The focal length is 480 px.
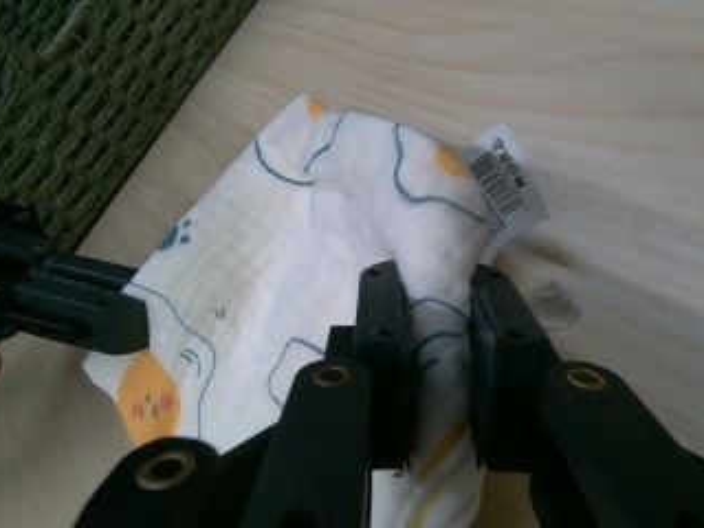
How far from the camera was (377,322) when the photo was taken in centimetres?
8.0

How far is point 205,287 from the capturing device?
166mm

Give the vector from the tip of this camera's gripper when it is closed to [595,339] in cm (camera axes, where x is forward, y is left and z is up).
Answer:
(1.2, -4.9, -1.4)

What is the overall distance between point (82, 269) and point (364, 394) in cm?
15.3

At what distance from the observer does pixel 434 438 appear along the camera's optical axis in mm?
82

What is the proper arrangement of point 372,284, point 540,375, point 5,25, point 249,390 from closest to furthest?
point 540,375, point 372,284, point 249,390, point 5,25

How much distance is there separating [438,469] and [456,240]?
0.137ft

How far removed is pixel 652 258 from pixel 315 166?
10.3cm

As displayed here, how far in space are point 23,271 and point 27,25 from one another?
16.0 cm

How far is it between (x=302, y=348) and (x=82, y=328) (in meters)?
0.094

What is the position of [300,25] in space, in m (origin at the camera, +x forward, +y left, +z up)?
(0.280, 0.030, 0.139)

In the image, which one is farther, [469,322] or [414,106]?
[414,106]

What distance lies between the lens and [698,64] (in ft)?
0.442

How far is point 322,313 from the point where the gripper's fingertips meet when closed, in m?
0.026

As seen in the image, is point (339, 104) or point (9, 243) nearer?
point (9, 243)

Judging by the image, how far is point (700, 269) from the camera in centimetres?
11.5

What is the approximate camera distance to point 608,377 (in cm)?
6.7

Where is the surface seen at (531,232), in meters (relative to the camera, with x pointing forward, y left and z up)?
(0.146, -0.056, 0.010)

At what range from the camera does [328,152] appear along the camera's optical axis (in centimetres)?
15.0

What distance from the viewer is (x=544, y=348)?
0.235 feet

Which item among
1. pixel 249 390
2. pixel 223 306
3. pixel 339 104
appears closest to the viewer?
pixel 249 390

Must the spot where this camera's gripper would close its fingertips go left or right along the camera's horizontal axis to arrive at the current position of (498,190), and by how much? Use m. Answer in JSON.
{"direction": "right", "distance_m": 0.033}

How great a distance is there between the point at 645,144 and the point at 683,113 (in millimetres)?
13

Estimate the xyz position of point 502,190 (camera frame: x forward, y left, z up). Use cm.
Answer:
(15.5, -5.0, 2.4)

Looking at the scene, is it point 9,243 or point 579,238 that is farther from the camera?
point 9,243

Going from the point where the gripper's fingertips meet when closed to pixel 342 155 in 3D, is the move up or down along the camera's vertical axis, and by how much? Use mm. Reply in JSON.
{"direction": "up", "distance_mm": 38}

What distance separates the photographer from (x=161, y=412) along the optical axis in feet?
0.554
